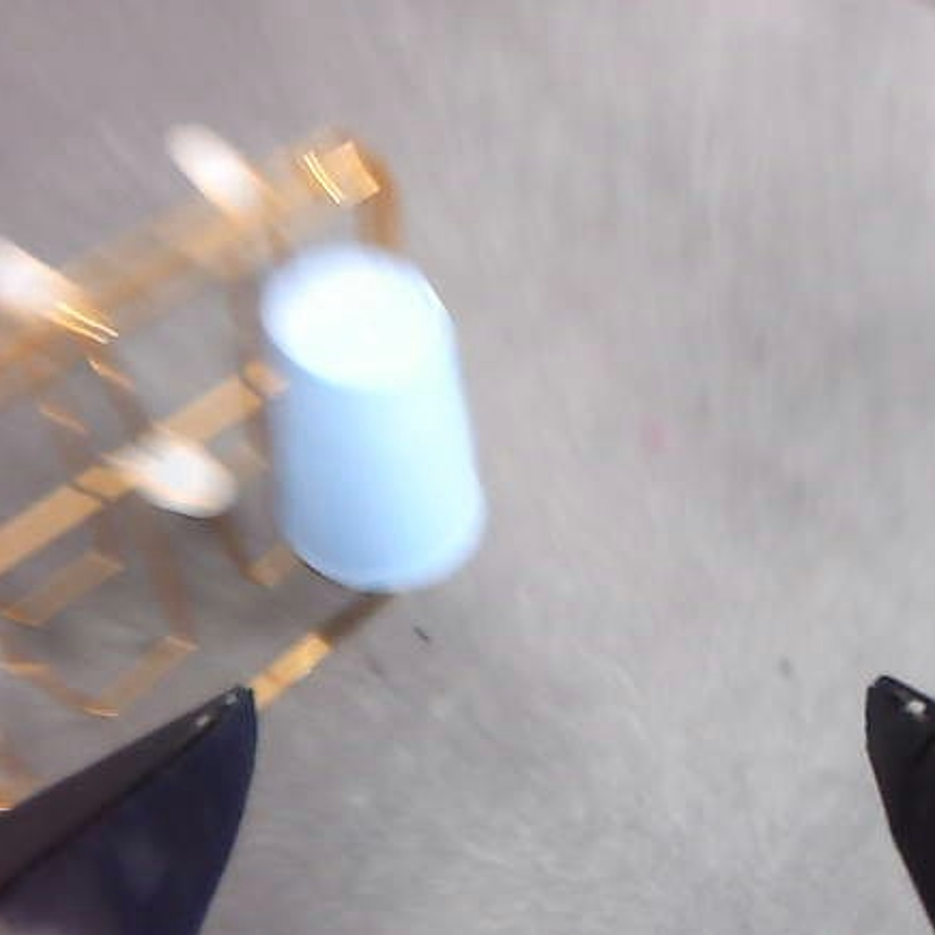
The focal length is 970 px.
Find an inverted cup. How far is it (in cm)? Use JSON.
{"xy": [370, 415], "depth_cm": 32.3}
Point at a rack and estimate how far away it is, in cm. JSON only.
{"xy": [78, 519], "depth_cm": 43.7}
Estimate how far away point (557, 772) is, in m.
0.408
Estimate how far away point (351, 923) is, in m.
0.371
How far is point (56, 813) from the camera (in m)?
0.094
